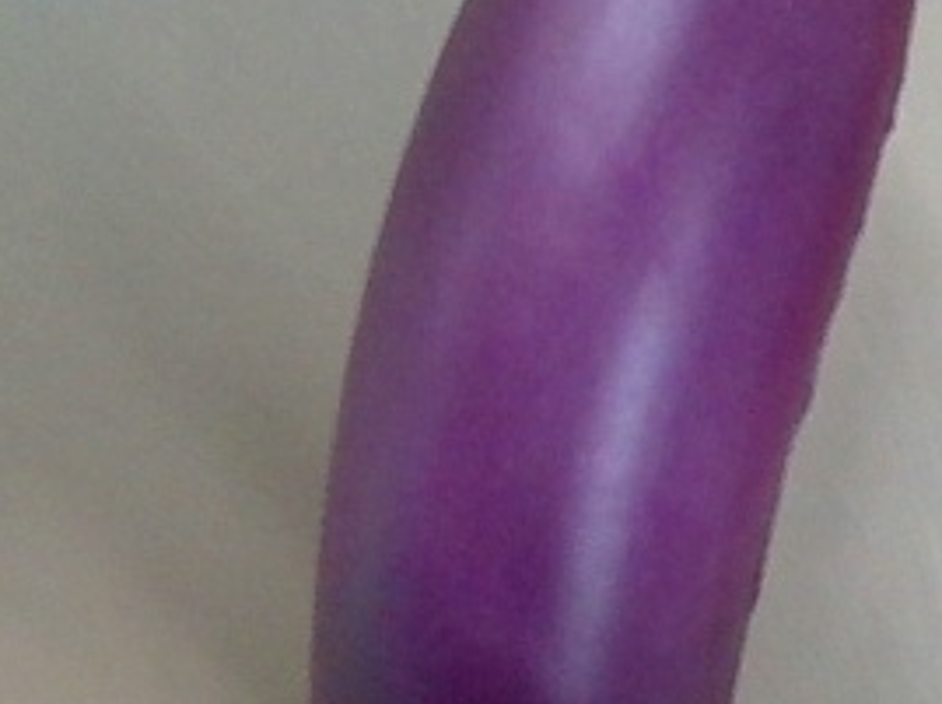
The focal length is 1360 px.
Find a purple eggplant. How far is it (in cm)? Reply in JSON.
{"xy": [628, 211], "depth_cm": 9.1}
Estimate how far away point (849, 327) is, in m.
0.196
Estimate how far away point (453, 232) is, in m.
0.096
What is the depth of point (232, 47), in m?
0.196
